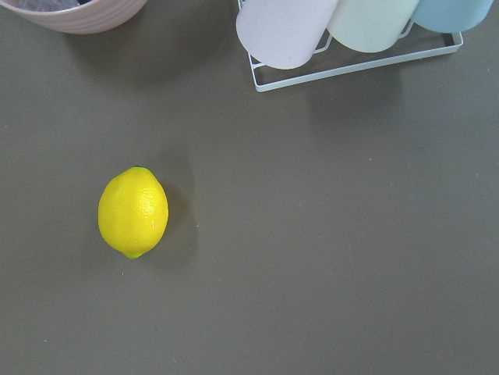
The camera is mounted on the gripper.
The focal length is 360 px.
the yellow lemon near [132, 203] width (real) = 7.1 centimetres
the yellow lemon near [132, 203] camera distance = 34.2 centimetres
